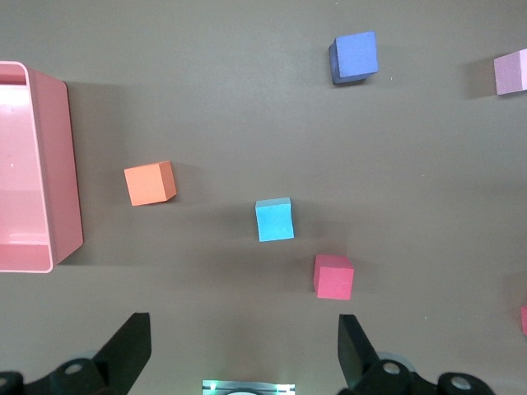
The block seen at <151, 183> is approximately 7.7 cm in width.
